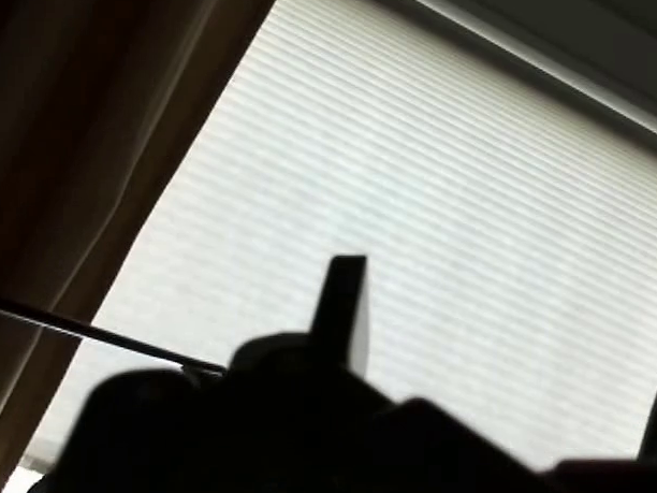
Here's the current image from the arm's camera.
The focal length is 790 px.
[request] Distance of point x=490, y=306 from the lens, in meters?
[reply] 1.302 m
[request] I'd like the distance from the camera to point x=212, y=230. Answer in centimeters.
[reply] 121.3 cm
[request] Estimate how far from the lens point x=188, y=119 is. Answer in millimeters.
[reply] 1188 mm
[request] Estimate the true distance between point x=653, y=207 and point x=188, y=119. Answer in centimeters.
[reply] 84.6 cm
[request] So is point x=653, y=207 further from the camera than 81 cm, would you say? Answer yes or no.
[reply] yes
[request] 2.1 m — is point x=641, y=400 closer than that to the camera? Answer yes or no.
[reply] yes
